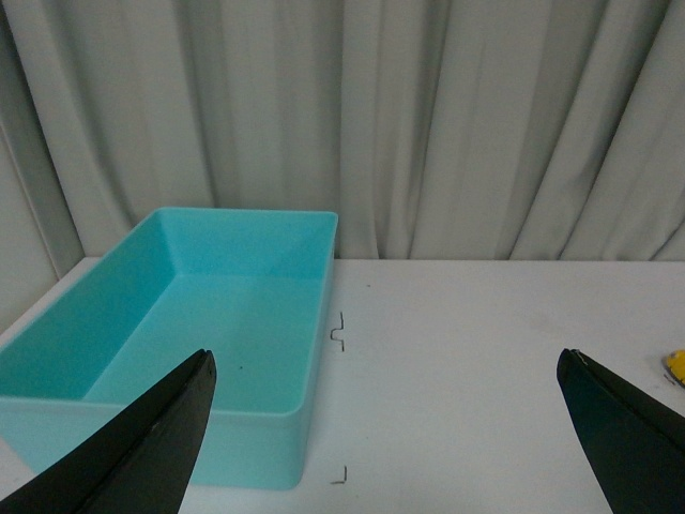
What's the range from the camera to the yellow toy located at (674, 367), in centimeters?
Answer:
About 44.4 cm from the camera.
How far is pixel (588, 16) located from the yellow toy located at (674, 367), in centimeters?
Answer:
~37.4 cm
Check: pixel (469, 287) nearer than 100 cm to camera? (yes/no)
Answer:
Yes
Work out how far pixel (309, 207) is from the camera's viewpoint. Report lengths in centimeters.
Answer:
Roughly 54.1 cm.
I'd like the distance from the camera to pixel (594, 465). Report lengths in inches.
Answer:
It's about 3.5 in away.
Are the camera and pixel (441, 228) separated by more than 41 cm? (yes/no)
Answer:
Yes
